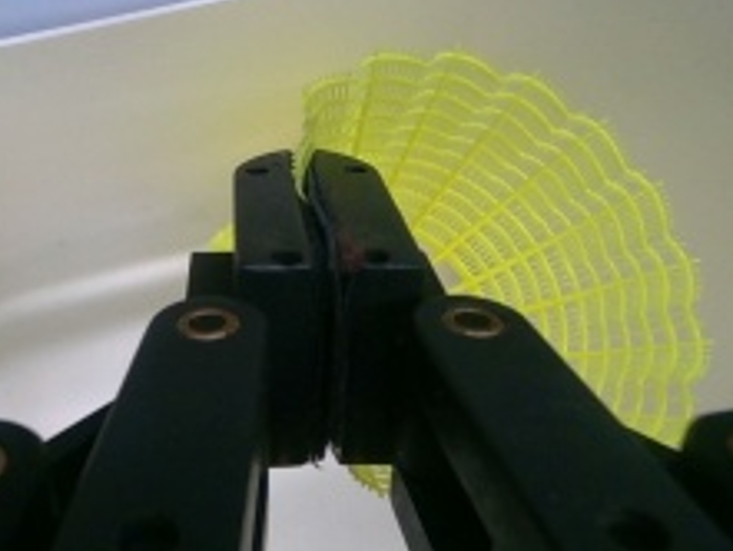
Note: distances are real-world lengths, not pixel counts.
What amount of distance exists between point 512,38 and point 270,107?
71 millimetres

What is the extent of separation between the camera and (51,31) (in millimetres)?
159

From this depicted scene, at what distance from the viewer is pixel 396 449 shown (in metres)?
0.090

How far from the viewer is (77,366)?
216 mm

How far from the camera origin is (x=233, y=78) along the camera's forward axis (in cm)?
19.8

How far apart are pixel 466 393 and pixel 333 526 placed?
0.553ft

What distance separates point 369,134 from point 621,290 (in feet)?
0.209

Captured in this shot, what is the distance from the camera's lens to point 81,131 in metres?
0.191

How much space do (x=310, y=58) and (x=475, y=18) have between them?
1.81 inches

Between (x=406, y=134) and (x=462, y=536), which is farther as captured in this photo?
(x=406, y=134)

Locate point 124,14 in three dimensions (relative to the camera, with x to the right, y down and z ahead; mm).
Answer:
(-58, -63, 165)

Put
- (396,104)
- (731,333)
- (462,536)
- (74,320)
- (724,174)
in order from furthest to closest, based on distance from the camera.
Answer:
(724,174) → (731,333) → (74,320) → (396,104) → (462,536)

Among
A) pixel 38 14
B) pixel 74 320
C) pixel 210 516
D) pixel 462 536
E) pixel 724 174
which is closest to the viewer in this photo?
pixel 210 516

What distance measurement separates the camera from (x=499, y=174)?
0.169 meters

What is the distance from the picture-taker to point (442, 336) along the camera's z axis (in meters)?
0.077

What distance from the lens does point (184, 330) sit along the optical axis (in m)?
0.076

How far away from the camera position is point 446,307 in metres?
0.084

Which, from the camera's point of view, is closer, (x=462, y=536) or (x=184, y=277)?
(x=462, y=536)

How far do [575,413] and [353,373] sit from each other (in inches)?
1.18

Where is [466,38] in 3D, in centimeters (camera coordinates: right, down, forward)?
(2.6, -6.3, 19.5)

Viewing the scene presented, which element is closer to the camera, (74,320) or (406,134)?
(406,134)

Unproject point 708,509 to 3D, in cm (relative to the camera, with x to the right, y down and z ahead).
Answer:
(2.9, 2.0, 6.6)
